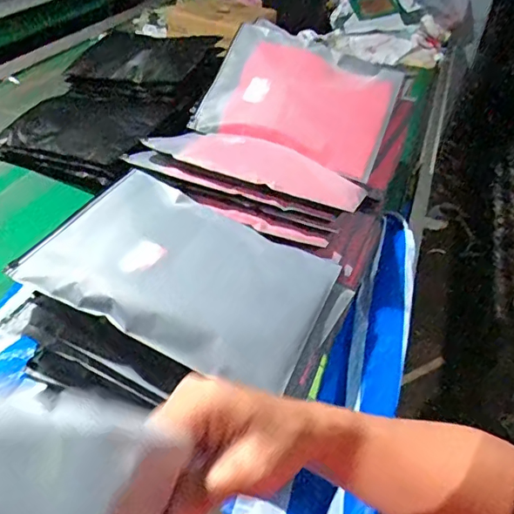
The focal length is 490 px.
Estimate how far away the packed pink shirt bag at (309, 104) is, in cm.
93.6
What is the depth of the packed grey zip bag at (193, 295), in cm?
63.1
